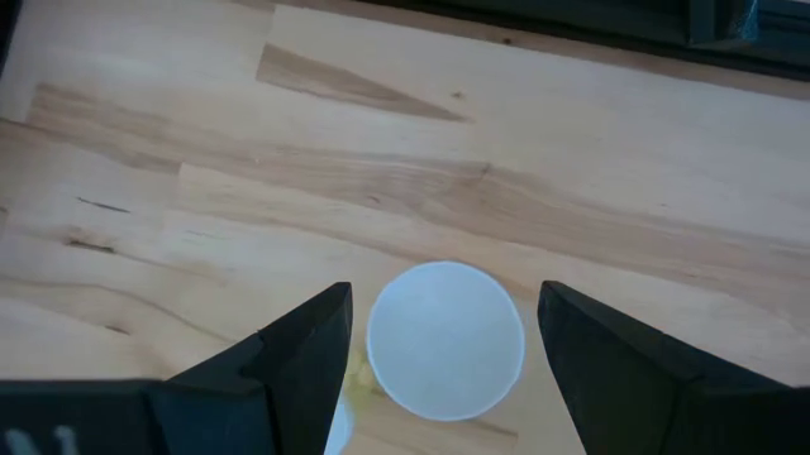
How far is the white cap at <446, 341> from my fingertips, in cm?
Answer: 1.4 cm
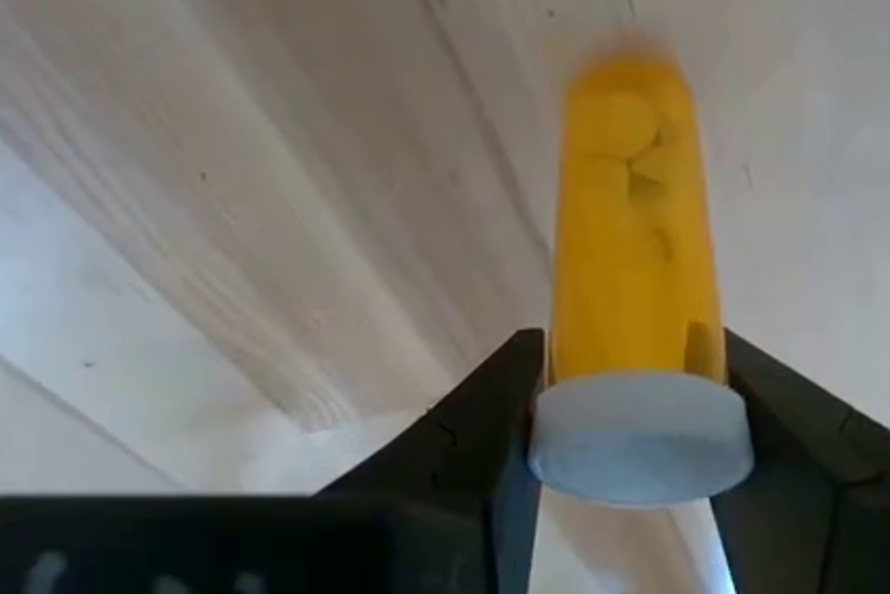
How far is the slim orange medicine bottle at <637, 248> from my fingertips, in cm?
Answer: 2.7 cm
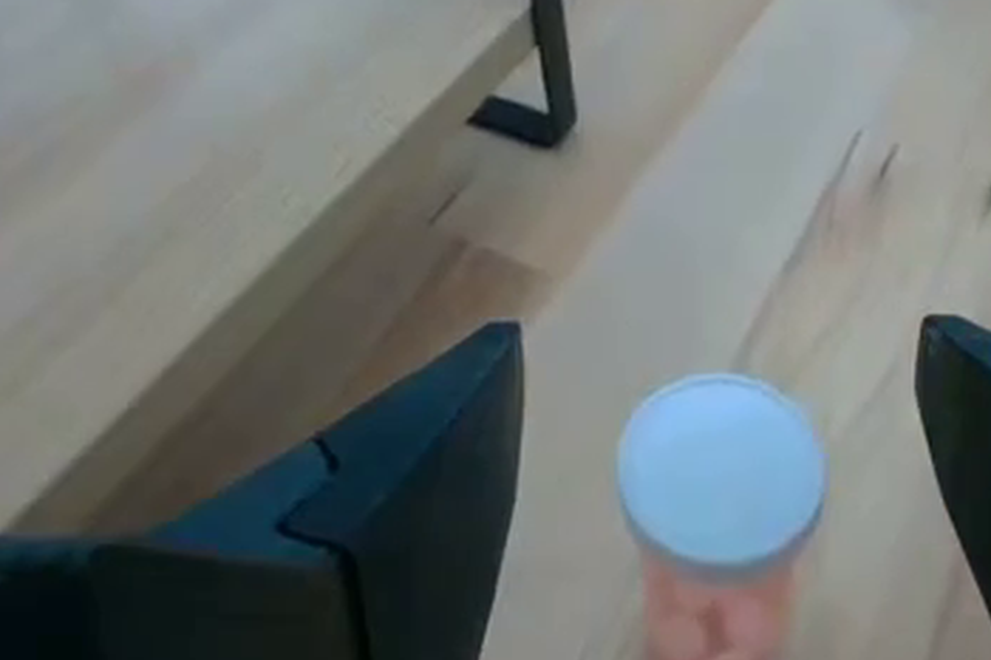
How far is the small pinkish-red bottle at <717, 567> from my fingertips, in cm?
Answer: 2.5 cm
